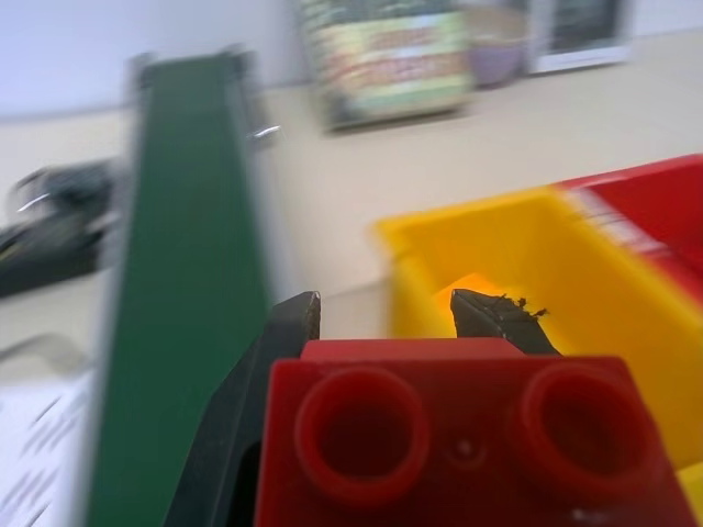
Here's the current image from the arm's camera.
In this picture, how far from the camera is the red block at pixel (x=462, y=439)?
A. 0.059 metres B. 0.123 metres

A

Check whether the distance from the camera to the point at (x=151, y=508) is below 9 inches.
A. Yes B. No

A

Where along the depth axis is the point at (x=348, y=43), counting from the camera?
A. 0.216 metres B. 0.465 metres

B

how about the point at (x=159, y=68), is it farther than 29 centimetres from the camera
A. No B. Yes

B

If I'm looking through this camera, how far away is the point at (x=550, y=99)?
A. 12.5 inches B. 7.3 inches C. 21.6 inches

C

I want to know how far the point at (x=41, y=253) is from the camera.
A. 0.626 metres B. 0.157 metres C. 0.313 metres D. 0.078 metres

C

